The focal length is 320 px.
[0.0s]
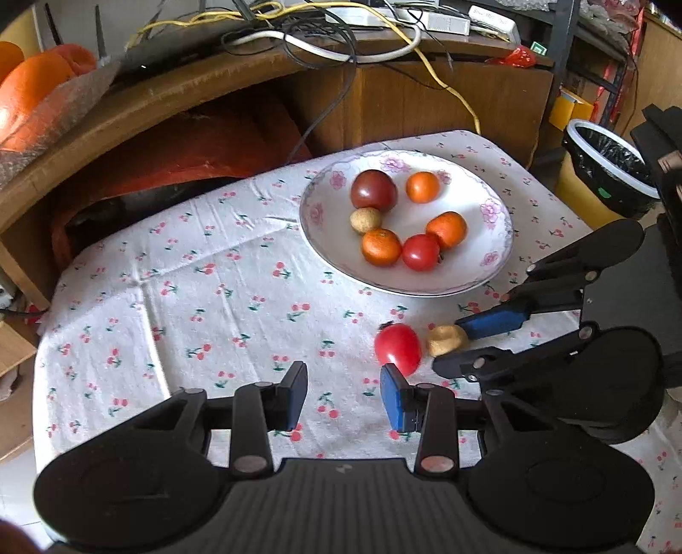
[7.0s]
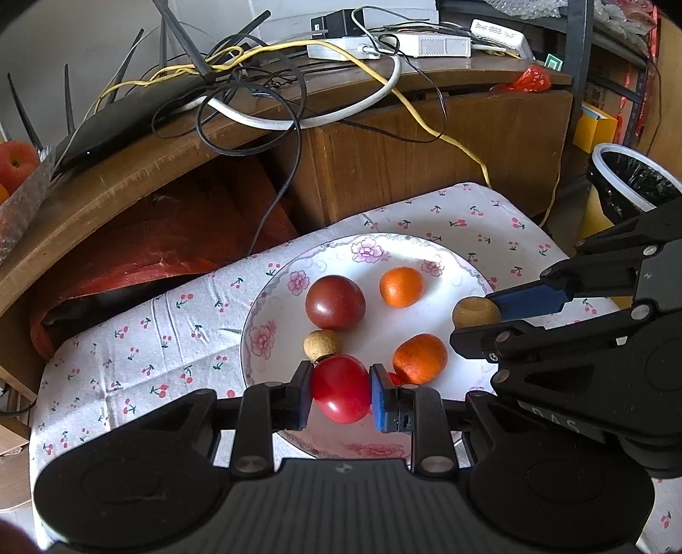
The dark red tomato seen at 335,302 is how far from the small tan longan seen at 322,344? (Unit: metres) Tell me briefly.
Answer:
The distance is about 0.03 metres.
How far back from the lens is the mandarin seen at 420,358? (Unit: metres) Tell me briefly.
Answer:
Depth: 0.19 metres.
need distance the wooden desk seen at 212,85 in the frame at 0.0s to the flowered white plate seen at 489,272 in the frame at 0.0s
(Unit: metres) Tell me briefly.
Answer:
Just about 0.26 metres.
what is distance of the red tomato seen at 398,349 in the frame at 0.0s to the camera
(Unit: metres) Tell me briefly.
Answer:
0.19 metres or so.
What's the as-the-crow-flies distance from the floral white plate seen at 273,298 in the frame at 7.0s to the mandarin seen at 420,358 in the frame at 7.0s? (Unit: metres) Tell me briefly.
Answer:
About 0.12 metres, straight-line.
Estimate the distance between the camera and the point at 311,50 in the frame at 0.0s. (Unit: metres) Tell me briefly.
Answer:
Somewhere near 0.22 metres.
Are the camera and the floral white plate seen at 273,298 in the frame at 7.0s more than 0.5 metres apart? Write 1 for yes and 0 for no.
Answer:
0
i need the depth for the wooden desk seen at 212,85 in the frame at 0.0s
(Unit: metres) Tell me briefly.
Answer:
0.20 metres from the camera.
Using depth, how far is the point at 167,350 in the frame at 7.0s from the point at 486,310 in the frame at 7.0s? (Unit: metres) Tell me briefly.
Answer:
roughly 0.25 metres
